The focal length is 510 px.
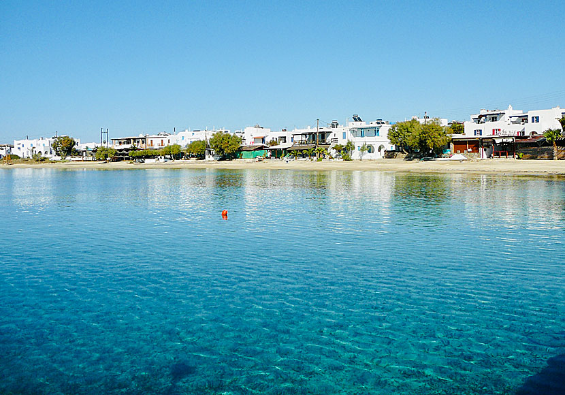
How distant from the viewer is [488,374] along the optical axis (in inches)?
375

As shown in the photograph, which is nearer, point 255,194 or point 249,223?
point 249,223

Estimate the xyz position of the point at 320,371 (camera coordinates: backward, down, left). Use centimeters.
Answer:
(-970, 333, -74)

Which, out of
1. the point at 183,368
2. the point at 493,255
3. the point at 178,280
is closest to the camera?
the point at 183,368

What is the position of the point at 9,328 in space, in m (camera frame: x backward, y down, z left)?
(-11.80, 3.06, 6.36)

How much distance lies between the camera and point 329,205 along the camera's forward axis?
34.7 meters

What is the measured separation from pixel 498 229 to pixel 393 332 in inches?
588

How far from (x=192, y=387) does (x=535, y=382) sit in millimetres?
6165

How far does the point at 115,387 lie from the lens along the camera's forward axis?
29.7 feet

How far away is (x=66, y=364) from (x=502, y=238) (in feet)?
59.6

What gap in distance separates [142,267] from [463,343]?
36.3ft

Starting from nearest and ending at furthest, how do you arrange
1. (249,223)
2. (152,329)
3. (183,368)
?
1. (183,368)
2. (152,329)
3. (249,223)

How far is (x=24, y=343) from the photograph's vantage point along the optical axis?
1097 centimetres

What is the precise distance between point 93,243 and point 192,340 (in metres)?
12.5

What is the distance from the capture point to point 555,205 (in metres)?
32.0

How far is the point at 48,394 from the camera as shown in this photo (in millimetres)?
8766

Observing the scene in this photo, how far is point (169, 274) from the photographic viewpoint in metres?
16.6

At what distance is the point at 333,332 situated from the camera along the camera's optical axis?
37.8ft

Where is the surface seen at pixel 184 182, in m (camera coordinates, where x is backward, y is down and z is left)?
(-61.62, -1.78, 11.97)

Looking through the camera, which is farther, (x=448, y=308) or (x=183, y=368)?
(x=448, y=308)

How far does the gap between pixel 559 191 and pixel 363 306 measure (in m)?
33.6

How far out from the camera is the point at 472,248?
2005 centimetres

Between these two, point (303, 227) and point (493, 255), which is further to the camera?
point (303, 227)
